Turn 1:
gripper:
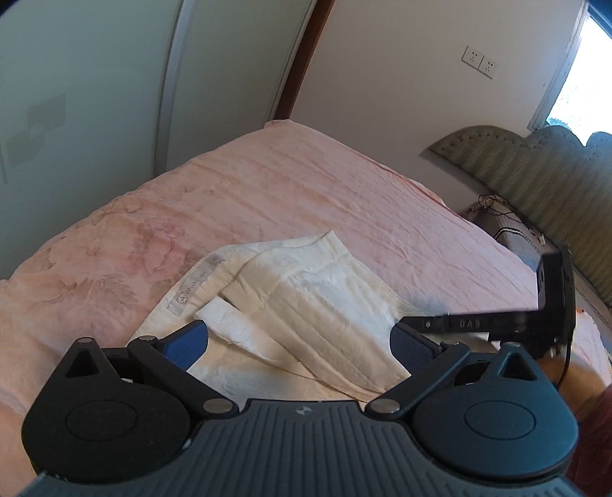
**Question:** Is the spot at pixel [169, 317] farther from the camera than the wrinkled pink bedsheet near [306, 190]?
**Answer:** No.

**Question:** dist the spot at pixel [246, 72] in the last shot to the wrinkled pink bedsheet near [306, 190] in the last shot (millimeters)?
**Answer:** Just about 814 mm.

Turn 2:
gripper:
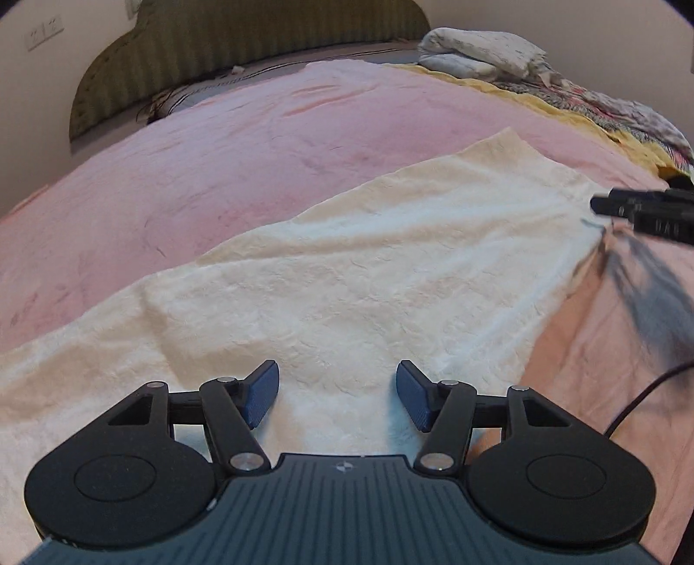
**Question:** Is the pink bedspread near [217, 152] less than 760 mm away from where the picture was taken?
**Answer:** Yes.

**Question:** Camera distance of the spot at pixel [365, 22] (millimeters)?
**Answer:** Close to 1311 mm.

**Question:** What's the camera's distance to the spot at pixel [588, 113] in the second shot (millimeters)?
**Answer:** 532 mm, roughly.

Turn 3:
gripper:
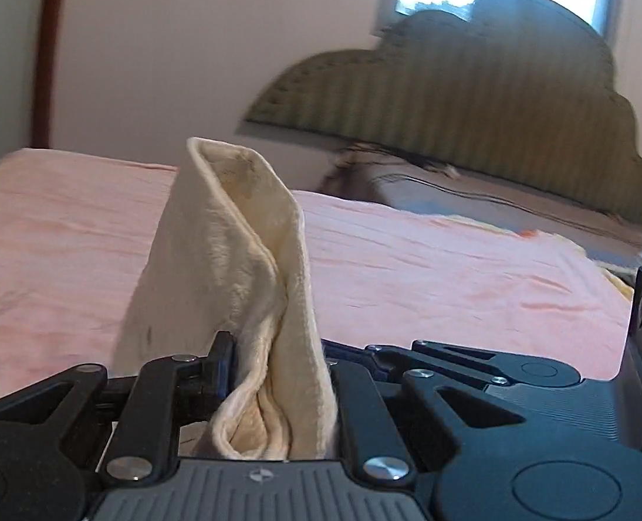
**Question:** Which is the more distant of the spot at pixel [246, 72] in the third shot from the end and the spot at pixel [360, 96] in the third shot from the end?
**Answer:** The spot at pixel [360, 96] in the third shot from the end lies farther out.

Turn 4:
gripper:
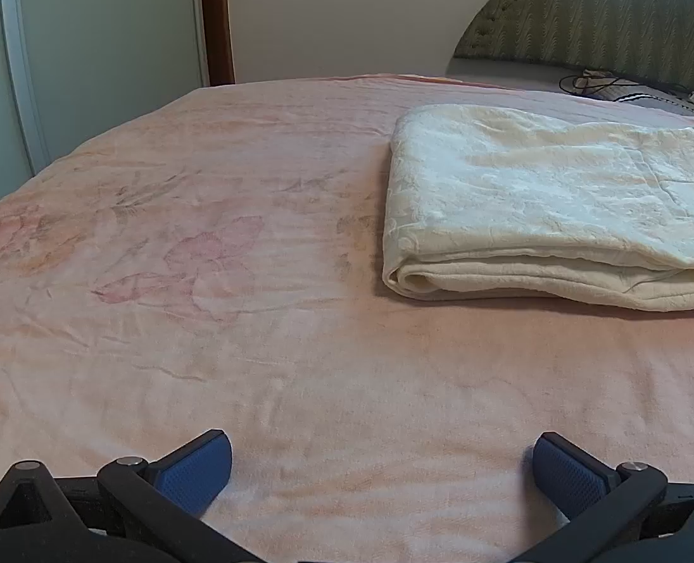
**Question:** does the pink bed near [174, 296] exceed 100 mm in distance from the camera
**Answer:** Yes.

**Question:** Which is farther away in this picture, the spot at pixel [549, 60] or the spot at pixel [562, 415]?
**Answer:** That's the spot at pixel [549, 60].

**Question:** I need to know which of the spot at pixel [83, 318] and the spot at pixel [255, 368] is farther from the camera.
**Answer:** The spot at pixel [83, 318], it's more distant.

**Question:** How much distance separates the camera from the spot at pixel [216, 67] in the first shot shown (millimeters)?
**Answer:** Its depth is about 754 mm.

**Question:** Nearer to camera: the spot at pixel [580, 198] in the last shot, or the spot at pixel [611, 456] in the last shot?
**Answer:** The spot at pixel [611, 456] in the last shot sits closer.

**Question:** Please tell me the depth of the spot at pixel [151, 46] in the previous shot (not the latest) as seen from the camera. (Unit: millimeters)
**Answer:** Roughly 1281 mm.

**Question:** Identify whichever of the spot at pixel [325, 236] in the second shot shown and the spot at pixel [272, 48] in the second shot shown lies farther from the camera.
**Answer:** The spot at pixel [272, 48] in the second shot shown is further away.

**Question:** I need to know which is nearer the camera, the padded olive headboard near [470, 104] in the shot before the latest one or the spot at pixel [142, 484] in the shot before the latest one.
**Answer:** The spot at pixel [142, 484] in the shot before the latest one is closest.

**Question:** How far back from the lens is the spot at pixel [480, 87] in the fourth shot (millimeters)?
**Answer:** 626 mm from the camera.

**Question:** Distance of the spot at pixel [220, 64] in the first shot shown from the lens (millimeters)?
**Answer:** Looks like 759 mm.

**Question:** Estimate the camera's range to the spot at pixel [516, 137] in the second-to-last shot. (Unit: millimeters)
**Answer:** It's 1563 mm away.

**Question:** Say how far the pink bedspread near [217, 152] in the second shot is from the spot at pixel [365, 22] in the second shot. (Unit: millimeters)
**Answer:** approx 1625 mm

